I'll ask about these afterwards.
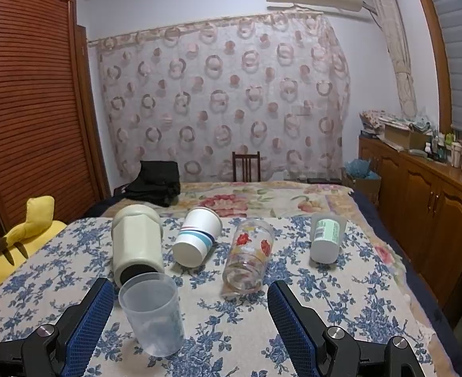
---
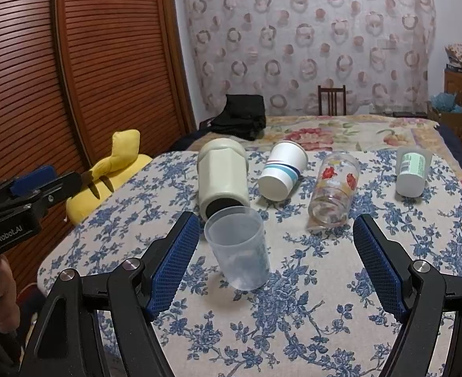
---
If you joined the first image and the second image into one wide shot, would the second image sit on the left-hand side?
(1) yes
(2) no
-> (1)
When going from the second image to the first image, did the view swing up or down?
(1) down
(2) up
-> (2)
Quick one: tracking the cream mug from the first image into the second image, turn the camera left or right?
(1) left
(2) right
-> (2)
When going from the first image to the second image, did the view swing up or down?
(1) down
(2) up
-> (1)
